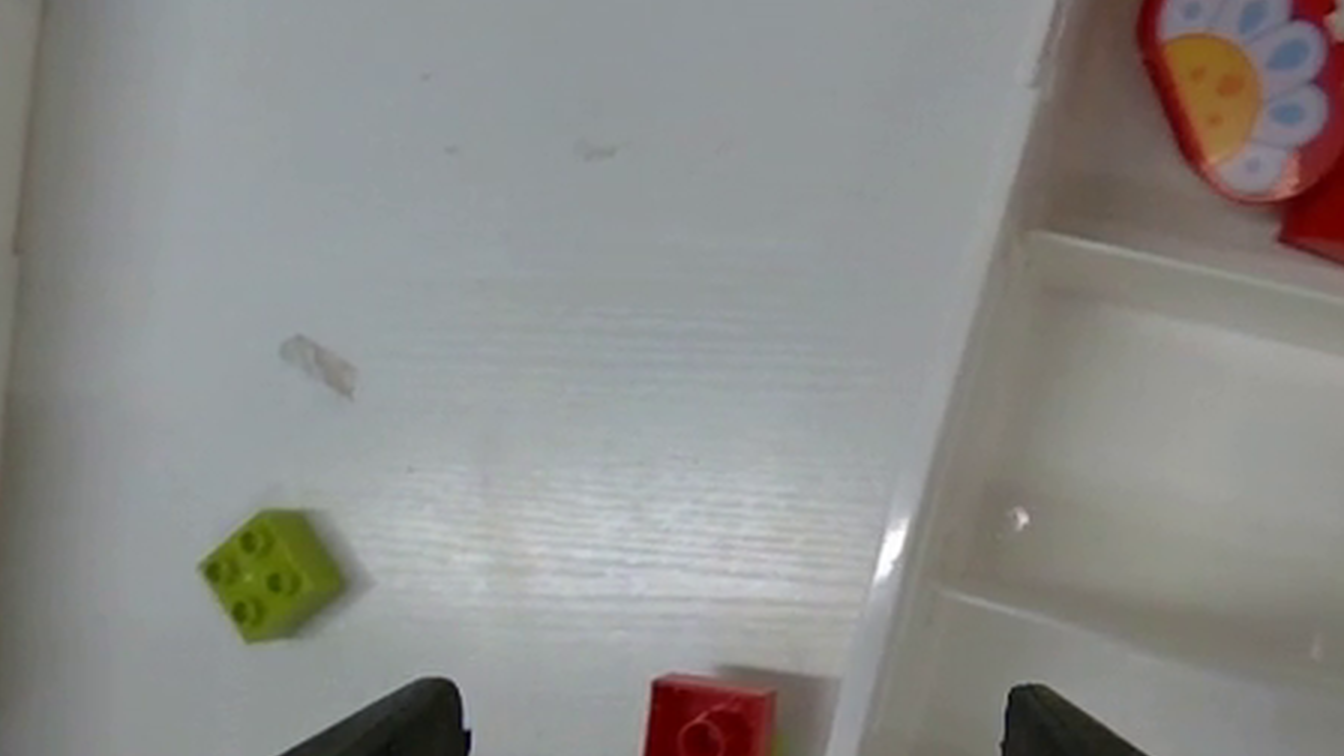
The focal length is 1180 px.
**Width of the small lime brick please. Answer in cm.**
4.0 centimeters

**Camera-to-small lime brick range, in cm?**
36.9 centimeters

